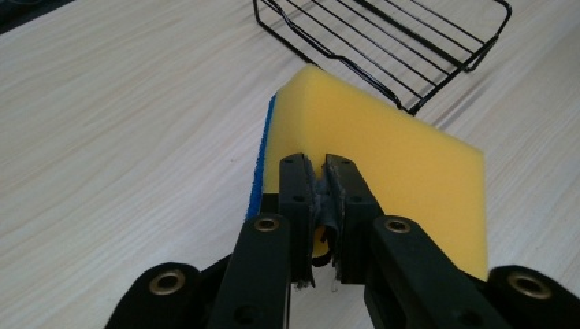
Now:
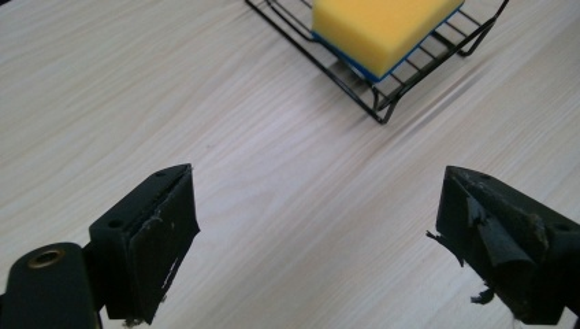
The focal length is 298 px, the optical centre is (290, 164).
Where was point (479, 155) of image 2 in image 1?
[492, 161]
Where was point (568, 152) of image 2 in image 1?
[573, 157]
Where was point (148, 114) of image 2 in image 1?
[170, 130]
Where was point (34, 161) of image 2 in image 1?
[55, 178]
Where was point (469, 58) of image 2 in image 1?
[473, 73]
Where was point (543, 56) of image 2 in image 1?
[539, 70]
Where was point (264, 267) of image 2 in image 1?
hidden
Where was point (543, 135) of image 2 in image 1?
[549, 141]
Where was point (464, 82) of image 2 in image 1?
[471, 95]
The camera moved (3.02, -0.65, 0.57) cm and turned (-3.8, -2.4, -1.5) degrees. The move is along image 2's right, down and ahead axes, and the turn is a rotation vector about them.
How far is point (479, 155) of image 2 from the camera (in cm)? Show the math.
Match in image 1: (492, 161)
Lens distortion: small
Corrected for the turn = (492, 161) rotated by (3.8, 2.4, 1.5) degrees = (512, 146)
Shift in x = 512 - 479 = 33 px
Pixels from centre = 512 - 290 = 222 px
Depth = (focal length * move right - pixels from centre * move ahead) / shift = (298 * 3.02 - 222 * 0.57) / 33 = (899.96 - 126.54) / 33 = 773.42 / 33 = 23.4 cm
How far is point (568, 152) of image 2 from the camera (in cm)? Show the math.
Match in image 1: (573, 157)
Lens distortion: small
Corrected for the turn = (573, 157) rotated by (3.8, 2.4, 1.5) degrees = (599, 144)
Shift in x = 599 - 568 = 31 px
Pixels from centre = 599 - 290 = 309 px
Depth = (focal length * move right - pixels from centre * move ahead) / shift = (298 * 3.02 - 309 * 0.57) / 31 = (899.96 - 176.13) / 31 = 723.83 / 31 = 23.3 cm
